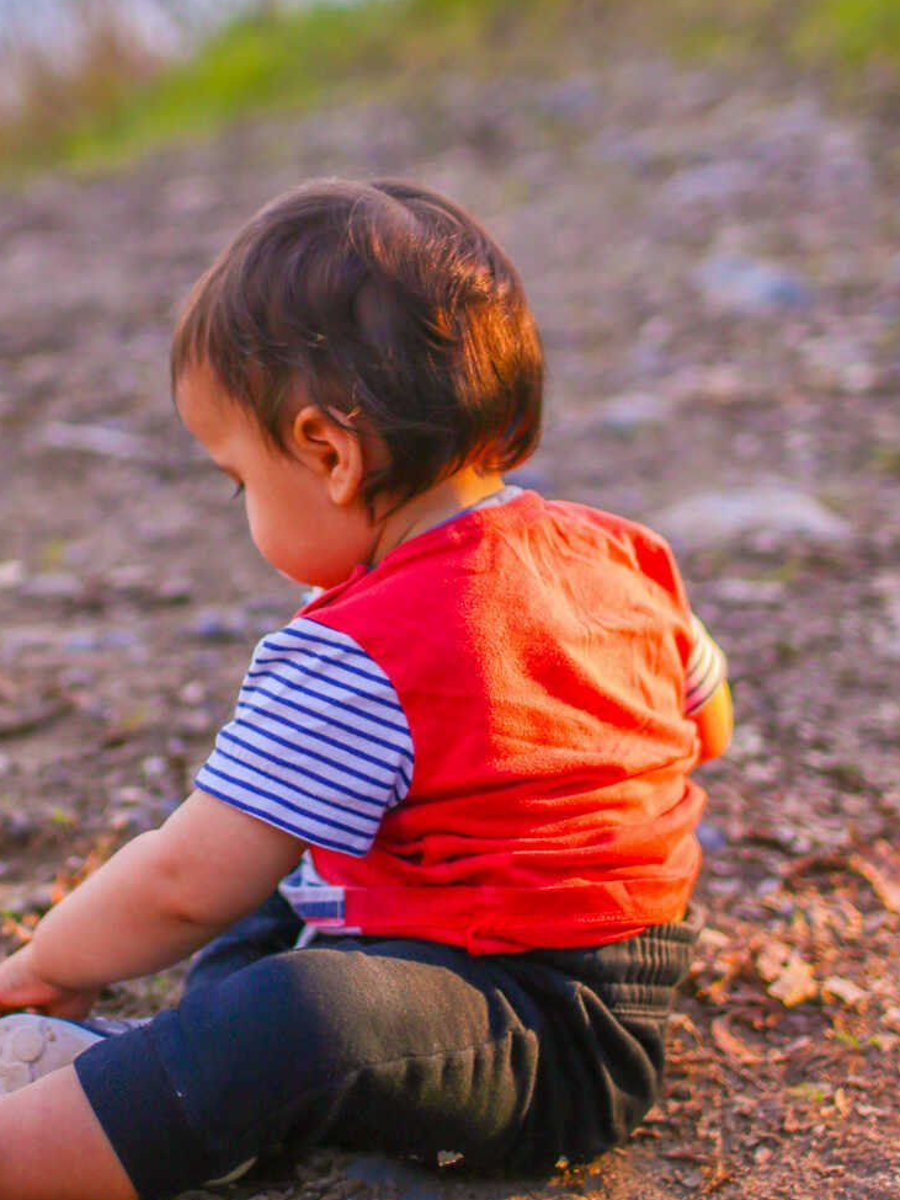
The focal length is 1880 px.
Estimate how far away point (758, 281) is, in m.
4.691
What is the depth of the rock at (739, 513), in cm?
348.2
